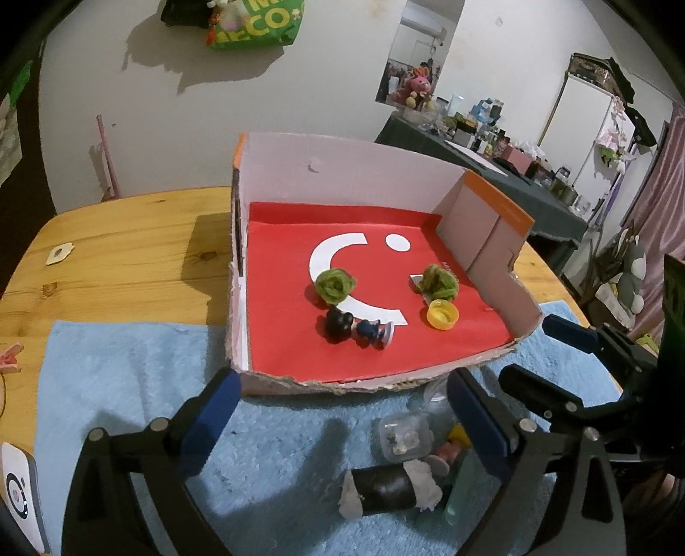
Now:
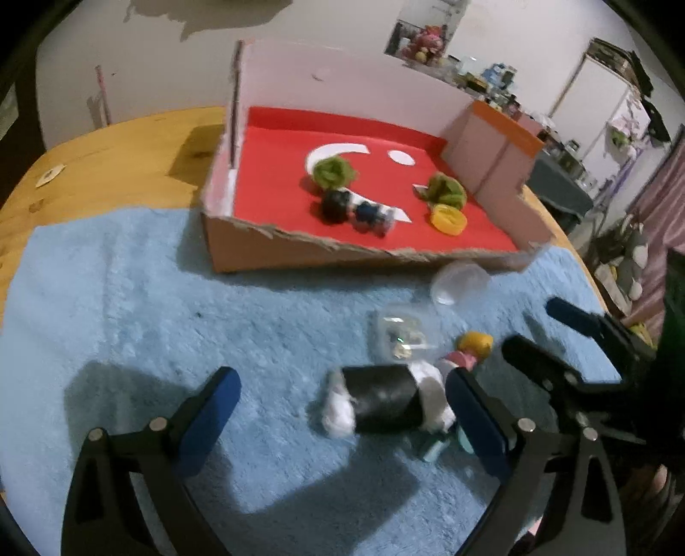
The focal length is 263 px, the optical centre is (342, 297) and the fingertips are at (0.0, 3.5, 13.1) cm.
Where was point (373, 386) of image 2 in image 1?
[376, 484]
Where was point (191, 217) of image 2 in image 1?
[210, 338]
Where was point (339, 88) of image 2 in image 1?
[335, 178]
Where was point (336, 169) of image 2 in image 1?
[338, 286]
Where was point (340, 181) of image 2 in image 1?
[341, 297]
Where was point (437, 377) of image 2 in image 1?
[427, 472]
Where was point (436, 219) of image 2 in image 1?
[430, 316]
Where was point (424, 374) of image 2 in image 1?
[416, 471]
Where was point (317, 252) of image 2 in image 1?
[327, 391]
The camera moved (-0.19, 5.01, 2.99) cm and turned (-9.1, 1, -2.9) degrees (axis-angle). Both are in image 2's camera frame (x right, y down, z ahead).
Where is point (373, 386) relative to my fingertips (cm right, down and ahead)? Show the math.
Same point in image 1: (376, 484)
Lens distortion: too large to triangulate
Estimated depth ≈ 11.1 cm
Right of the camera ≈ 1.4 cm
Down from the camera ≈ 3.9 cm
Offset = (right, down, depth) − fingertips = (1.4, 3.9, 11.1) − (0.0, 3.5, 13.1) = (1.4, 0.4, -2.0) cm
Between the fingers? yes
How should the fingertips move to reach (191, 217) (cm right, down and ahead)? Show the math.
Same point in image 1: (210, 338)
Lens distortion: too large to triangulate
Estimated depth ≈ 15.0 cm
Right of the camera ≈ -10.2 cm
Down from the camera ≈ -5.4 cm
Offset = (right, down, depth) − fingertips = (-10.2, -5.4, 15.0) − (0.0, 3.5, 13.1) = (-10.2, -8.9, 1.9) cm
Between the fingers? no
